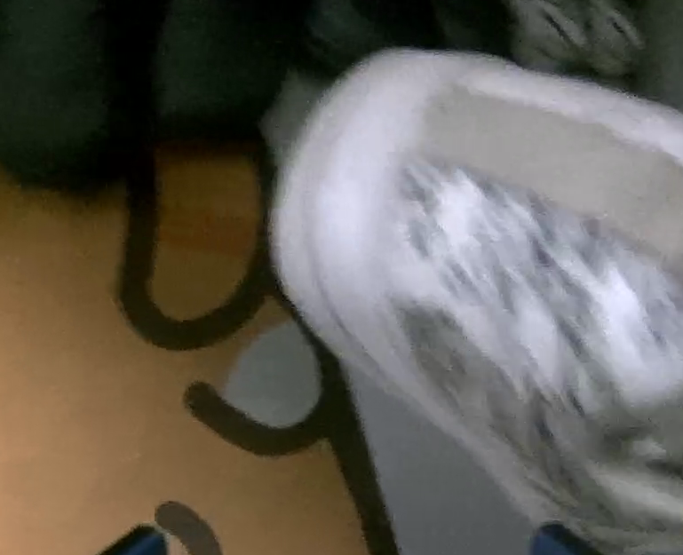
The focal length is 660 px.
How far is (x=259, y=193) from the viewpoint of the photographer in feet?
1.54

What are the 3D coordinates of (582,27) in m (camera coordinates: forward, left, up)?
(0.599, -0.238, 0.257)

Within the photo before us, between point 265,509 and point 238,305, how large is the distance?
14.7cm

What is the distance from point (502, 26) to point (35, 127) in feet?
1.28

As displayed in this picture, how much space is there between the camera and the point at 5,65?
34.8 centimetres

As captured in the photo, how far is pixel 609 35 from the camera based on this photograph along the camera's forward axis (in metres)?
0.61

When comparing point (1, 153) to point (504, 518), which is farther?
point (504, 518)

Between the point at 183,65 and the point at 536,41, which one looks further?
the point at 536,41

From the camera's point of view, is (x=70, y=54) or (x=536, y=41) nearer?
(x=70, y=54)

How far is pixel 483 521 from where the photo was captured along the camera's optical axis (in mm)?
544

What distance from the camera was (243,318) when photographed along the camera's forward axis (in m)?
0.46

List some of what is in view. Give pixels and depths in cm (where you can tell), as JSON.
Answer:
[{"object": "white sneaker", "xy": [531, 250]}, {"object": "orange cartoon mat", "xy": [43, 394], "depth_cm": 38.1}]

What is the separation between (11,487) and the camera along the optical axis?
0.36 metres

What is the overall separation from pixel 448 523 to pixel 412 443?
0.08 meters

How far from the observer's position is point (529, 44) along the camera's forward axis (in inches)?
22.84

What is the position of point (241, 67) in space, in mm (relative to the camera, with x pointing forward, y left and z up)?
(417, 65, 140)

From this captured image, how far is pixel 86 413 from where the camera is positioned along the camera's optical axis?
0.39m

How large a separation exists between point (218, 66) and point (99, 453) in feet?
0.85
